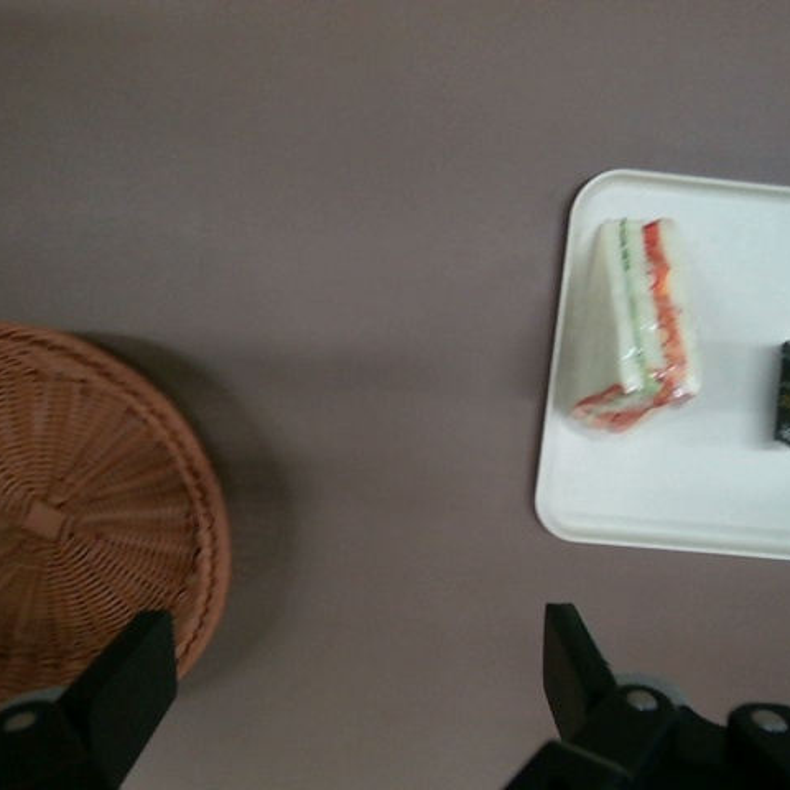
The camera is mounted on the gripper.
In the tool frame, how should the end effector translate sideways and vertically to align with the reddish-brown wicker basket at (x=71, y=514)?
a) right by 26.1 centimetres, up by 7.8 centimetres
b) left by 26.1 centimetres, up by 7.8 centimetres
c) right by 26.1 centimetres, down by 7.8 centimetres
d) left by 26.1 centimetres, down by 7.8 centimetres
d
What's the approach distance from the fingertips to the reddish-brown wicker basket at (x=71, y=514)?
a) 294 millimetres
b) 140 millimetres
a
